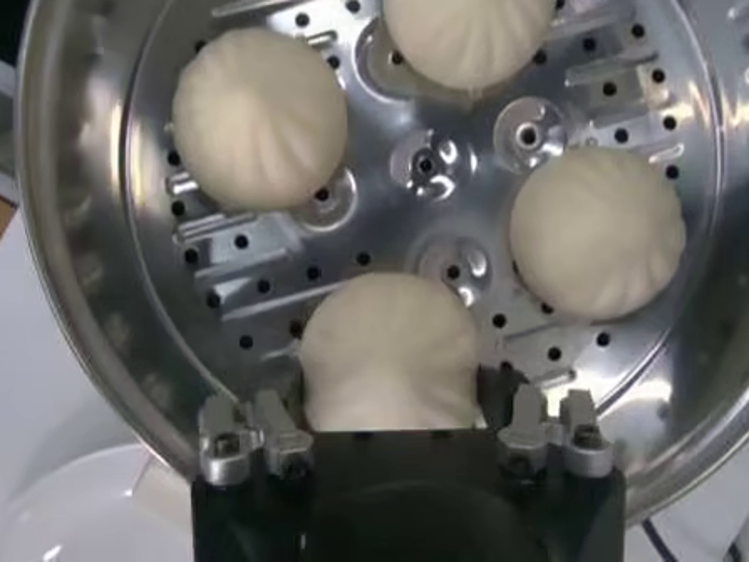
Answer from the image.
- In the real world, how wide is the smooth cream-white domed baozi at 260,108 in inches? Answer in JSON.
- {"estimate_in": 2.8}
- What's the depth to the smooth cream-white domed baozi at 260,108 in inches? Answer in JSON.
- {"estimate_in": 8.4}
